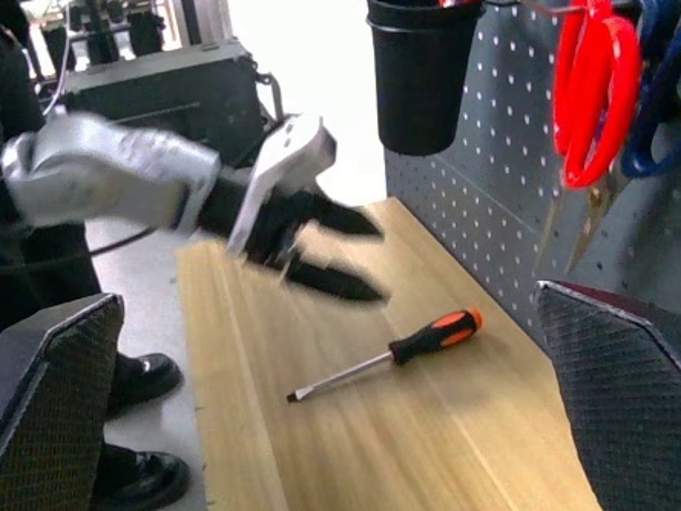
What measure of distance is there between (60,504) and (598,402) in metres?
0.073

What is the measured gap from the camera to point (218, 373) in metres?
0.534

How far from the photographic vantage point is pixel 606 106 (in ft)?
0.999

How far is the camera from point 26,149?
374 mm

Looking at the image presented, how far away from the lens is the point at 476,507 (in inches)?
15.53

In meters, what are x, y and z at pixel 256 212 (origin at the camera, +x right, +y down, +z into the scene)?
(-0.053, -0.027, 0.381)

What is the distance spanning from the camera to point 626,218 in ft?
1.231

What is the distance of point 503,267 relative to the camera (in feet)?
1.797

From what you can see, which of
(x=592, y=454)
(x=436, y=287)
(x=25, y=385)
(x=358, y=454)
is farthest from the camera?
(x=436, y=287)

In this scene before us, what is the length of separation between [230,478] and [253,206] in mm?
204

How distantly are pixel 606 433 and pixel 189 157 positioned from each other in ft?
1.126

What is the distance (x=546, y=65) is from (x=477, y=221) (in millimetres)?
194

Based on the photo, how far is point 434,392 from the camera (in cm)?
48.8

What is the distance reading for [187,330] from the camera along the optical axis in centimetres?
59.1

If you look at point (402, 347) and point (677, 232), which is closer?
point (677, 232)

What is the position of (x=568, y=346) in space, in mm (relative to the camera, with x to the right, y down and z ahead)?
(35, 14, 98)

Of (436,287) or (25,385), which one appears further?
(436,287)

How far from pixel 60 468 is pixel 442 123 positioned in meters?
0.425

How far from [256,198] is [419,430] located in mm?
214

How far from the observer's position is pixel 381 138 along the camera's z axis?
1.596 feet

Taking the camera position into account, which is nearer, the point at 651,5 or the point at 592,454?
the point at 592,454

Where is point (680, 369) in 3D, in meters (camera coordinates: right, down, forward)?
(0.038, 0.013, 0.072)

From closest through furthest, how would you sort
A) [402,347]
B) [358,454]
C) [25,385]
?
[25,385], [358,454], [402,347]
